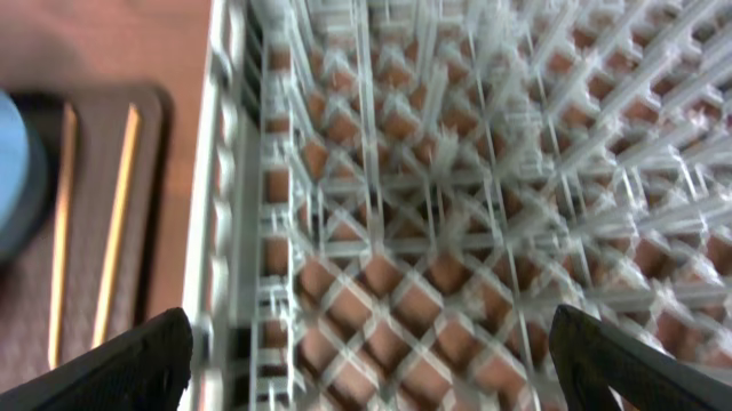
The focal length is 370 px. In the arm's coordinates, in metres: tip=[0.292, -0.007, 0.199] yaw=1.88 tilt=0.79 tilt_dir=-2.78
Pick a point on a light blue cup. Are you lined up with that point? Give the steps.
Light blue cup: at (24, 161)
Spot straight below the gripper: (378, 340)
Offset right in the picture ~ -0.287 m
Offset up in the picture ~ 0.136 m
Picture right, in the arm's axes = (cos(yaw), sin(yaw)) = (cos(1.88), sin(1.88)) = (-0.304, 0.953)
Picture up, in the arm's axes = (-sin(yaw), cos(yaw)) = (-0.953, -0.304)
Move = offset right * picture right + offset up * picture up = -0.287 * (-0.304, 0.953) + 0.136 * (-0.953, -0.304) = (-0.042, -0.315) m
New position = tip + move = (0.292, -0.007) + (-0.042, -0.315) = (0.250, -0.322) m
Length of the move = sqrt((-0.042)**2 + (-0.315)**2) = 0.318 m
Lined up (within 0.02 m)? 0.318 >= 0.02, so no
